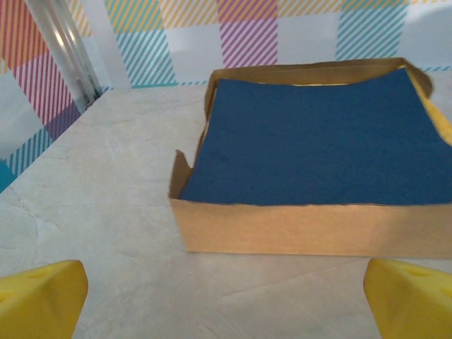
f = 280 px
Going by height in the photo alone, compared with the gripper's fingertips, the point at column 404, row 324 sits lower.
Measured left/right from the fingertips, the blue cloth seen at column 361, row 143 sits 12 centimeters to the right.
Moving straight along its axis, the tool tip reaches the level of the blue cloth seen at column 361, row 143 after 15 centimeters.
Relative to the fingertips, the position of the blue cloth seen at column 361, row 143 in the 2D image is higher.
